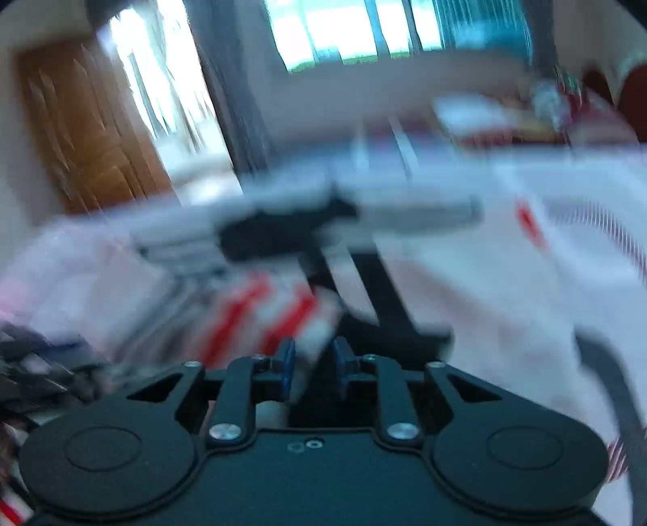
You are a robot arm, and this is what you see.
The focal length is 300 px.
Q1. nearer the camera? the spot at pixel x=540, y=177 or the wooden door at x=89, y=129
[a] the wooden door at x=89, y=129
[b] the spot at pixel x=540, y=177
A1. [b]

Q2. Tell me if the spot at pixel x=472, y=259 is beyond 0.1 metres from the camera.
[a] Yes
[b] No
A2. [a]

Q3. How far is the spot at pixel x=66, y=302 from me, looking through this camera?
[a] 2.43 metres
[b] 0.61 metres
[c] 1.22 metres
[d] 0.31 metres
A3. [d]

